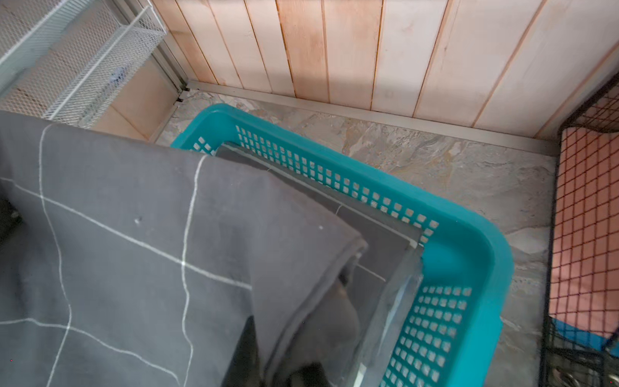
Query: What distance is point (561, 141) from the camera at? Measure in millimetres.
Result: 343 mm
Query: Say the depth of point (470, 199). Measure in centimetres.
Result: 33.2 cm
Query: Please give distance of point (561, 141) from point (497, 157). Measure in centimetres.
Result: 7.0 cm
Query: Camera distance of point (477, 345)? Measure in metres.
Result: 0.183 m
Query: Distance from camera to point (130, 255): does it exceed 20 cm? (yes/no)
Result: no
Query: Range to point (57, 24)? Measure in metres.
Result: 0.296 m
